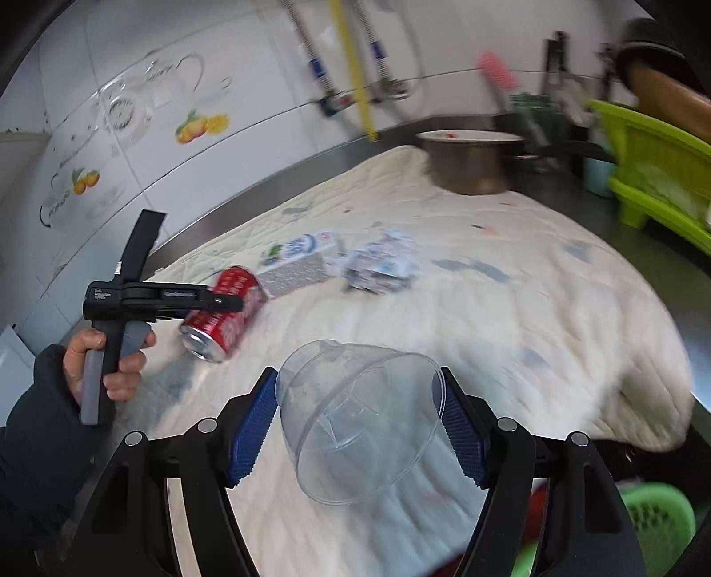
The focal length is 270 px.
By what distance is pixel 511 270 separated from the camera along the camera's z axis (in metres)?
0.25

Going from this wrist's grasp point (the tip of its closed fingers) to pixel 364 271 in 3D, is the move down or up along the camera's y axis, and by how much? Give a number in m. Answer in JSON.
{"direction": "up", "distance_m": 0.068}

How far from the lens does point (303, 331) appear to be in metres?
0.28

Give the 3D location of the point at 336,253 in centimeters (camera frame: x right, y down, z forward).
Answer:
(-2.1, -5.6, 31.6)

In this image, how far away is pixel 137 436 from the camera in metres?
0.06

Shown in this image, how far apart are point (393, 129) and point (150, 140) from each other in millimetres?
485

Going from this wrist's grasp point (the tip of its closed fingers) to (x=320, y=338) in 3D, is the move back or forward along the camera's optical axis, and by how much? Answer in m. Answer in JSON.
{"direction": "forward", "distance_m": 0.139}

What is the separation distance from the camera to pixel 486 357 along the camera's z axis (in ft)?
0.63

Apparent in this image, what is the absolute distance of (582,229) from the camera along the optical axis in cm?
26.1

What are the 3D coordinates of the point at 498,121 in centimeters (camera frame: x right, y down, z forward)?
(29.3, -36.8, 41.1)

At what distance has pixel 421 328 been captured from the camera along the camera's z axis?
0.780 ft

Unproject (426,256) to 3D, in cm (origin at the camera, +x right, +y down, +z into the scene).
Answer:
(8.5, -5.3, 31.2)

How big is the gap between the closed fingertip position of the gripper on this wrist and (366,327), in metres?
0.13

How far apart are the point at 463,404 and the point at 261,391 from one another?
7.8 cm

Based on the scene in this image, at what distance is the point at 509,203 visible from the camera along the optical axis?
1.146 ft

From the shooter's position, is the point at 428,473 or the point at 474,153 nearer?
the point at 428,473

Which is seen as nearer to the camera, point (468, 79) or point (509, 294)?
point (509, 294)

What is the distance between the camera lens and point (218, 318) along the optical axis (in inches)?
10.60

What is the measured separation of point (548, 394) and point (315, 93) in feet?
1.89

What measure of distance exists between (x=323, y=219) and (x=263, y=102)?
25.9 centimetres

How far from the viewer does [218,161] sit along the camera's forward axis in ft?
1.30

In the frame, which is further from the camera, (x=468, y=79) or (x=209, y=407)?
(x=468, y=79)

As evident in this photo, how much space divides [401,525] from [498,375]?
12.6 centimetres

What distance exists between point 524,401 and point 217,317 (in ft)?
0.96

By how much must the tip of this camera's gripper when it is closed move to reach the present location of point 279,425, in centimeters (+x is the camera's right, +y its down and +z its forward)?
(-6.4, 6.7, 7.8)

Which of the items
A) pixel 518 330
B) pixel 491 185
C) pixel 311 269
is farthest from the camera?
pixel 491 185

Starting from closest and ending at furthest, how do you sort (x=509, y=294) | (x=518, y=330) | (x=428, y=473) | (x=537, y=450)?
(x=537, y=450), (x=428, y=473), (x=518, y=330), (x=509, y=294)
